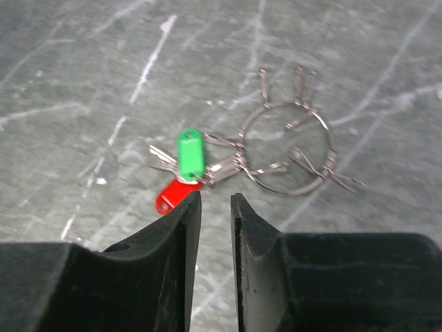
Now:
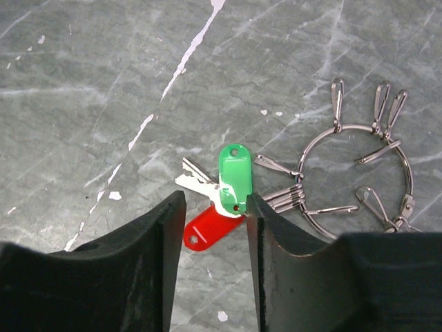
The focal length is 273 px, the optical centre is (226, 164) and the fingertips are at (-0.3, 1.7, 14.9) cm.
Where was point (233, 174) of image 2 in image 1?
[189, 152]
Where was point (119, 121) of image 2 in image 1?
[100, 124]
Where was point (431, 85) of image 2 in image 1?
[338, 64]
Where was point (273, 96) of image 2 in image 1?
[215, 89]
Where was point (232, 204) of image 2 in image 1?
[189, 173]
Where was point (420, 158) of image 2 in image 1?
[337, 120]
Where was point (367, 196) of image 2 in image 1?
[298, 156]
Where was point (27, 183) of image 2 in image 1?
[34, 180]
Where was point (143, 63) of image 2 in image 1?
[114, 80]
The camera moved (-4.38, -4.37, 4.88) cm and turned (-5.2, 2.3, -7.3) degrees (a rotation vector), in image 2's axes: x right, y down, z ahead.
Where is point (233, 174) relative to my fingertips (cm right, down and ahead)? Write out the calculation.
Same point in image 1: (189, 152)
Lens distortion: small
Without the rotation = (189, 152) rotated by (5.2, -2.3, 7.3) degrees = (181, 122)
Parallax in x = 181 - 233 = -52 px
Pixels from centre = 181 - 226 = -45 px
Depth = (focal length · move right - pixels from centre · move ahead) / parallax = (273 · (-4.38) - (-45) · 4.88) / (-52) = (-1195.74 - (-219.6)) / (-52) = -976.14 / (-52) = 18.8 cm
Right of the camera = (x - centre x) · depth / focal length = (233 - 226) · 18.8 / 273 = 0.5 cm
Down from the camera = (y - centre y) · depth / focal length = (174 - 164) · 18.8 / 273 = 0.7 cm
From the fingertips = (right, down, depth) - fingertips = (0.5, 0.7, 18.8) - (-0.3, 1.7, 14.9) = (0.8, -1.0, 3.9) cm
Between the fingers? no
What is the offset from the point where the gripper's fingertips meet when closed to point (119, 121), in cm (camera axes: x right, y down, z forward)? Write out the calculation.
Same point in image 1: (100, 124)
Lens distortion: small
Without the rotation = (100, 124) rotated by (5.2, -2.3, 7.3) degrees = (92, 80)
Parallax in y = 80 - 121 = -41 px
Pixels from centre = 80 - 164 = -84 px
Depth = (focal length · move down - pixels from centre · move ahead) / parallax = (273 · (-4.37) - (-84) · 4.88) / (-41) = (-1193.01 - (-409.92)) / (-41) = -783.09 / (-41) = 19.1 cm
Right of the camera = (x - centre x) · depth / focal length = (119 - 226) · 19.1 / 273 = -7.5 cm
Down from the camera = (y - centre y) · depth / focal length = (121 - 164) · 19.1 / 273 = -3.0 cm
From the fingertips = (right, down, depth) - fingertips = (-7.5, -3.0, 19.1) - (-0.3, 1.7, 14.9) = (-7.2, -4.7, 4.2) cm
Between the fingers? no
